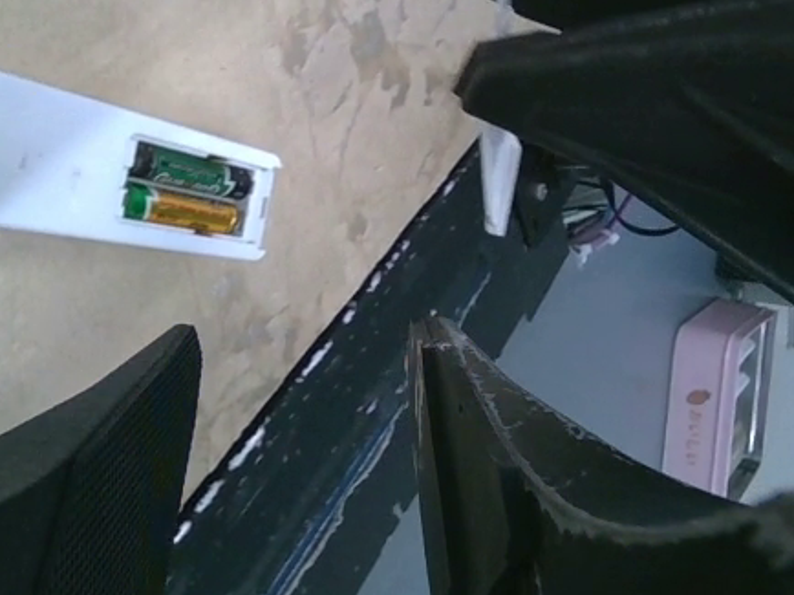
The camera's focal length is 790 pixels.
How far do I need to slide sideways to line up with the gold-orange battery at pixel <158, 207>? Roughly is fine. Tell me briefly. Should be 5 cm left.
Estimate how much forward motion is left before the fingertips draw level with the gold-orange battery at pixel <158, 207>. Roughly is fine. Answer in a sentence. I'd say 6 cm.
